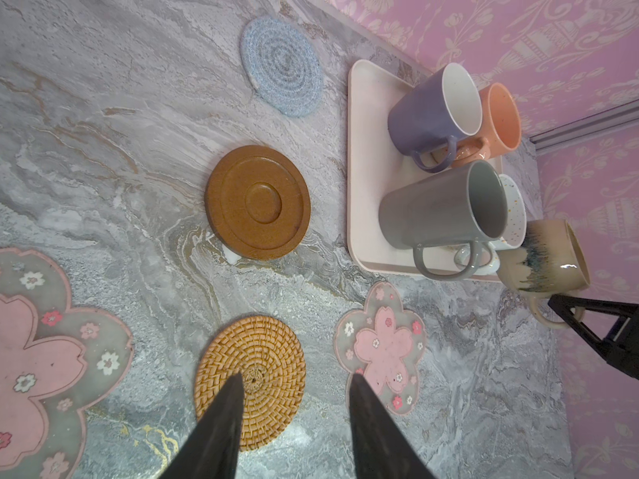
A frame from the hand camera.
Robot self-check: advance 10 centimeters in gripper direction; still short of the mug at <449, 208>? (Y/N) Y
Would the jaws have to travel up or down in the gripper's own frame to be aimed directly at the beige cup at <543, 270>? down
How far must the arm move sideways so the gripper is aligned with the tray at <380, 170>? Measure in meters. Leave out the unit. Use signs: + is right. 0.120
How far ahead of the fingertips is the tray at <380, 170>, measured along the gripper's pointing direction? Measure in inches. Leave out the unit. 12.1
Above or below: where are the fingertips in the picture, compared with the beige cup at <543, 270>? below
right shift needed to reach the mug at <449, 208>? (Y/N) Y
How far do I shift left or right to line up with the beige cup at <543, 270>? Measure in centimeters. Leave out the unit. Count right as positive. 32.1
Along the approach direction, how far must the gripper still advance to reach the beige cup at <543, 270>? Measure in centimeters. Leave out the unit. 22.5
